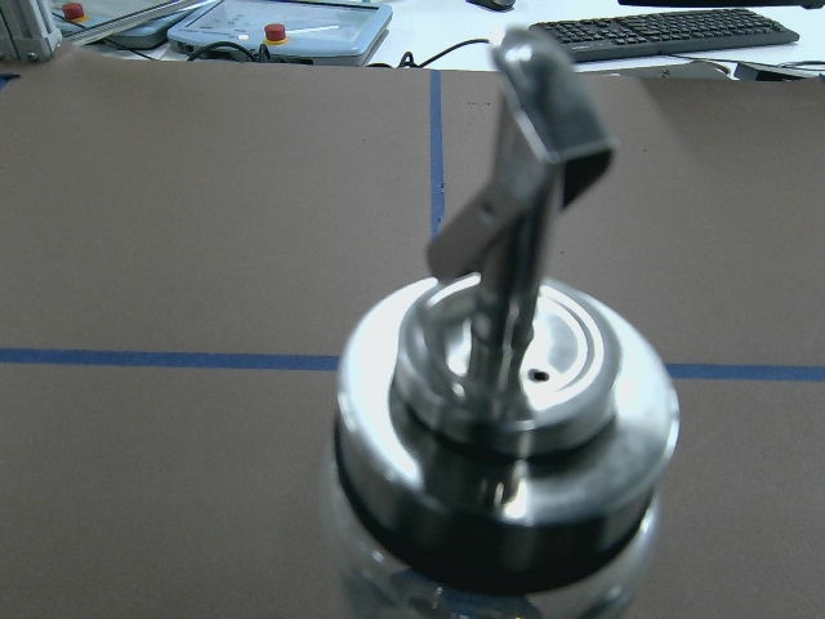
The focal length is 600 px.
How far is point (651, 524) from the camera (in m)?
0.250
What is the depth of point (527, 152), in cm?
6.4
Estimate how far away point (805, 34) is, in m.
1.025
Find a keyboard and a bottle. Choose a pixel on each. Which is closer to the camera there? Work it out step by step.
Keyboard: pixel (712, 29), depth ≈ 98.9 cm
Bottle: pixel (508, 418), depth ≈ 7.7 cm
Compare the depths: 7.7 < 98.9
Answer: bottle
